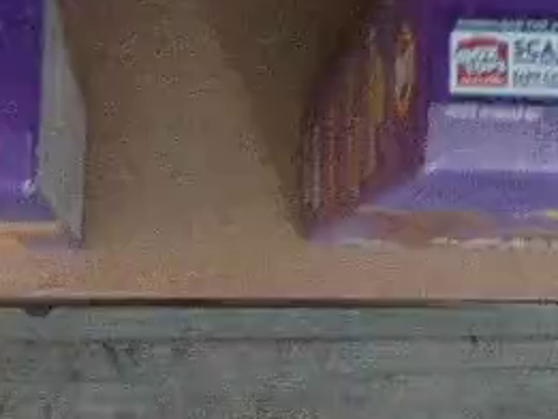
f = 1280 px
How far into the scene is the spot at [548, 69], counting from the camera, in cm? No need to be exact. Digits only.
25

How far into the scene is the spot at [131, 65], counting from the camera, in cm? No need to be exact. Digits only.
45

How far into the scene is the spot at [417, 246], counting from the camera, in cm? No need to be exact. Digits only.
45

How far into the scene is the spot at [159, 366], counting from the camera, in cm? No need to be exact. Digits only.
51

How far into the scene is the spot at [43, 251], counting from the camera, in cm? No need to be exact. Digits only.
44

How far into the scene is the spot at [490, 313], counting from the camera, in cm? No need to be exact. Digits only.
52

